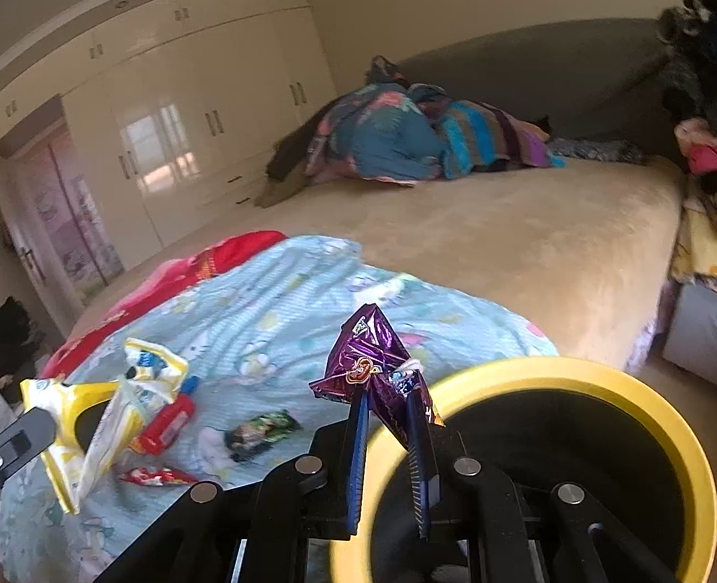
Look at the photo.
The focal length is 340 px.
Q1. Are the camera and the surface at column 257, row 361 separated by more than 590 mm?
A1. No

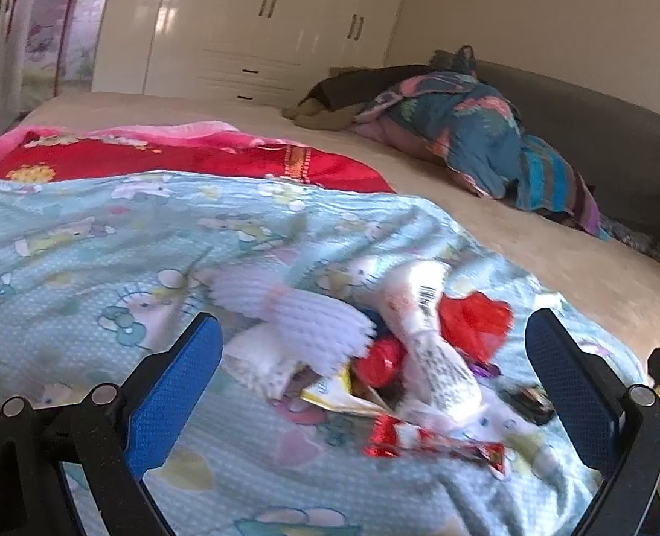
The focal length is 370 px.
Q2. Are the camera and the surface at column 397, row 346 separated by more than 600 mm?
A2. No

